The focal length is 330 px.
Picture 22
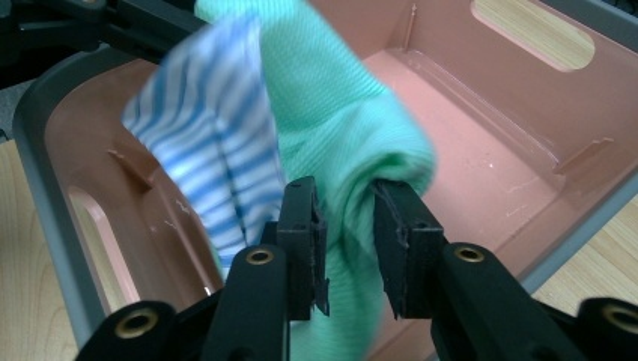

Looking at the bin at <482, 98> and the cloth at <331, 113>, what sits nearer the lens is the cloth.
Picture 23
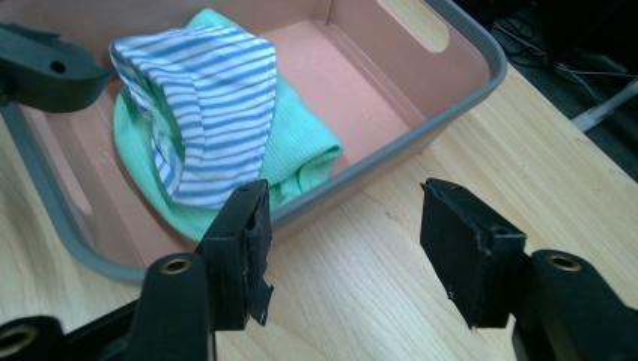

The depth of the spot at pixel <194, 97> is 21.7 cm.
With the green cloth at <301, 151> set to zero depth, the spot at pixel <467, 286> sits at -14.6 cm.
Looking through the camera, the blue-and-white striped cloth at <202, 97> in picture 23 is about 22.9 cm away.
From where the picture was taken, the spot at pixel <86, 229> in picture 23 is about 13.1 cm away.
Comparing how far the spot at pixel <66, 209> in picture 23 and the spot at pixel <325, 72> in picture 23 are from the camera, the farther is the spot at pixel <325, 72> in picture 23.
